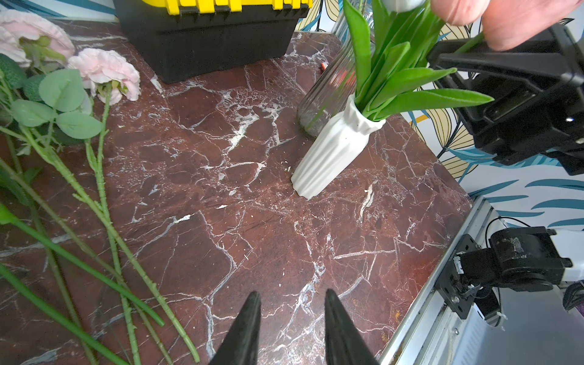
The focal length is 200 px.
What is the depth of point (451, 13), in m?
0.13
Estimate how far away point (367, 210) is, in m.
0.42
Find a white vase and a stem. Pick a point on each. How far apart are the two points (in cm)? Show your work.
White vase: pixel (341, 141), depth ≈ 26.0 cm
Stem: pixel (65, 325), depth ≈ 19.5 cm
Gap across the image ≈ 33.1 cm
Depth gap = 26.0 - 19.5 = 6.5 cm
Total distance = √(gap across the image² + depth gap²) = √(33.1² + 6.5²) = 33.7 cm
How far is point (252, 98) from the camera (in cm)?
44.4
